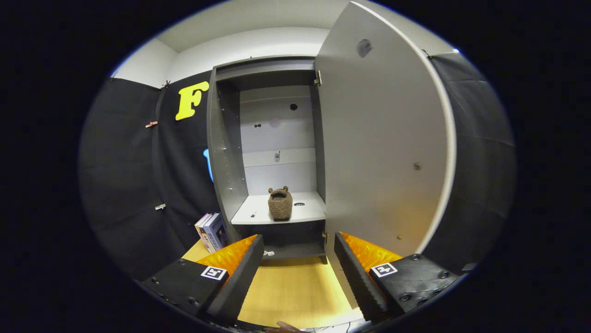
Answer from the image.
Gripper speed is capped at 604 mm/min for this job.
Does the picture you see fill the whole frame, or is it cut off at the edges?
It's a wide fisheye view in a rounded area, with black filling the corners.
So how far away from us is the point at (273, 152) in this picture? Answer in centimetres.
69.0
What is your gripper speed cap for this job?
604 mm/min
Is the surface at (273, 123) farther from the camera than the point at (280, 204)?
Yes
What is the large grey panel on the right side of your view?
It's the open door of the cabinet.
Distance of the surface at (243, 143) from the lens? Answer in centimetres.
67.0
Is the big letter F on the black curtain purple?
No, the letter F is yellow-green.
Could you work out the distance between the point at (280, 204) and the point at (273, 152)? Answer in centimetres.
32.1
